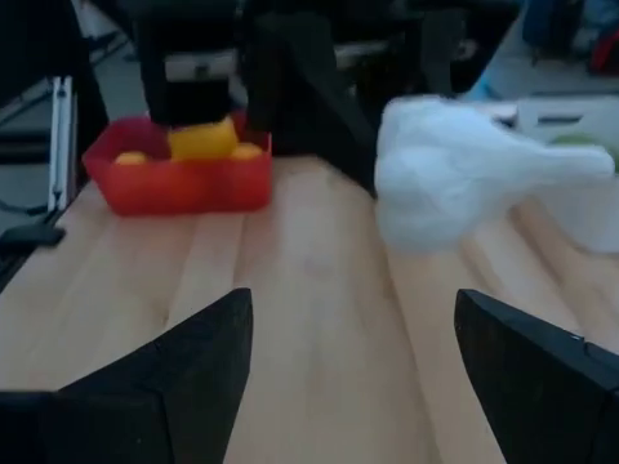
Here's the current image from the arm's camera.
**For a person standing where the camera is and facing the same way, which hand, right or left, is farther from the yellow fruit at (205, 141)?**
right

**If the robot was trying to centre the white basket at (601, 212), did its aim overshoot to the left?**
yes

